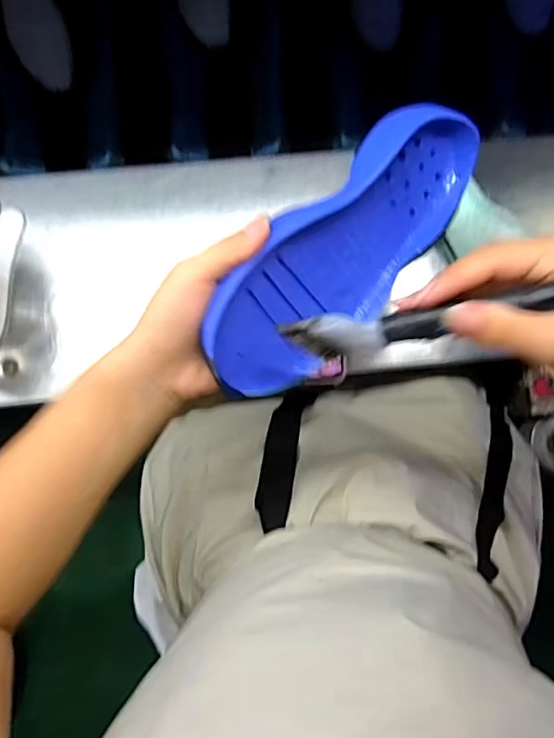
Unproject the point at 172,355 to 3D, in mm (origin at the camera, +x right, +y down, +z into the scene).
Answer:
(-55, -8, 297)

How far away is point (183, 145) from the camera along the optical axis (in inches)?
24.31

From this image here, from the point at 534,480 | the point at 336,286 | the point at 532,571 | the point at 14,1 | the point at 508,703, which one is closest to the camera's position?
the point at 508,703

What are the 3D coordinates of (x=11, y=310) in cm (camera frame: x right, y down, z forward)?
(-26.8, -6.2, 58.1)

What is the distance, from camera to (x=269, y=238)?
294 millimetres

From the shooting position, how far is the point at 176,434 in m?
0.615

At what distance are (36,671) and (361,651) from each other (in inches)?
50.89

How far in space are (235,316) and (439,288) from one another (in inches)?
4.60

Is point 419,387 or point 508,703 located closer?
point 508,703

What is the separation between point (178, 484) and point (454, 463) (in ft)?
0.894

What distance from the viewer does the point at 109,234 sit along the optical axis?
1.901 ft

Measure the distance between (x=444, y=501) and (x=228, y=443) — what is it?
0.731 feet

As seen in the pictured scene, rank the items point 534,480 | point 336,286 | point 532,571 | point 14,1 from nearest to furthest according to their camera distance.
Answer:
point 336,286 < point 532,571 < point 534,480 < point 14,1

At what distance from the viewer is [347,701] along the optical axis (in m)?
0.204

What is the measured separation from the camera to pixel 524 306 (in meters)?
0.232

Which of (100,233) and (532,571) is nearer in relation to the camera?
(532,571)

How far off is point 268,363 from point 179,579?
26.4cm

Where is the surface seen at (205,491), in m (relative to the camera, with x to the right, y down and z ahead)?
(-0.064, 0.114, 0.520)

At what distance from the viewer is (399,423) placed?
0.528 m

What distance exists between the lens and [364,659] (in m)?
0.227

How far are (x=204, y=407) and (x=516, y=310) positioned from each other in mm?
463

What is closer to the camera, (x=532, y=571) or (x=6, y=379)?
(x=532, y=571)

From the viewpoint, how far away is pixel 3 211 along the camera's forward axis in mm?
585
